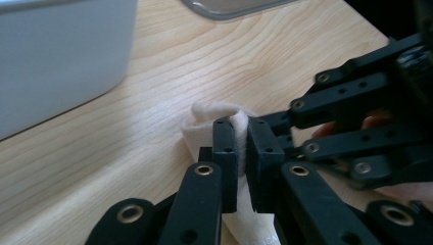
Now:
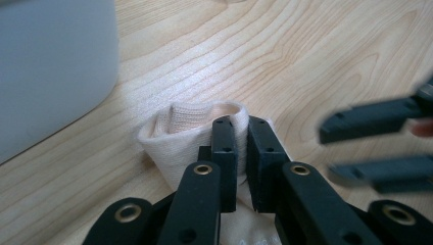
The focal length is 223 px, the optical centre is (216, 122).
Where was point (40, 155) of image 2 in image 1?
[62, 124]
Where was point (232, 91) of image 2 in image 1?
[218, 89]
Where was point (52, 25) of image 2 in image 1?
[103, 16]
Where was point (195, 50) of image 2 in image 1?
[189, 56]
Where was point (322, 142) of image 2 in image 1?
moved
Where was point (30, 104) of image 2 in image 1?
[70, 75]
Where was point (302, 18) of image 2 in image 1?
[276, 40]
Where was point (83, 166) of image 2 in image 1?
[96, 135]
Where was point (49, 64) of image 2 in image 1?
[92, 45]
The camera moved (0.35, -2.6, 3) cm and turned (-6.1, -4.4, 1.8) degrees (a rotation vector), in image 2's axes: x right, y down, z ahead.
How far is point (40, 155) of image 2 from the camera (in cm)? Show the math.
Same point in image 1: (62, 124)
Lens distortion: small
Corrected for the turn = (62, 124) rotated by (6.1, 4.4, -1.8) degrees = (85, 105)
Parallax in y = 105 - 155 = -50 px
Pixels from centre = 105 - 122 = -17 px
Depth = (focal length * move down - pixels from centre * move ahead) / parallax = (223 * (-2.6) - (-17) * 3) / (-50) = (-579.8 - (-51)) / (-50) = -528.8 / (-50) = 10.6 cm
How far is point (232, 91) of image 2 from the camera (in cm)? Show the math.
Same point in image 1: (218, 89)
Lens distortion: small
Corrected for the turn = (218, 89) rotated by (6.1, 4.4, -1.8) degrees = (234, 64)
Parallax in y = 64 - 91 = -27 px
Pixels from centre = 64 - 122 = -58 px
Depth = (focal length * move down - pixels from centre * move ahead) / parallax = (223 * (-2.6) - (-58) * 3) / (-27) = (-579.8 - (-174)) / (-27) = -405.8 / (-27) = 15.0 cm
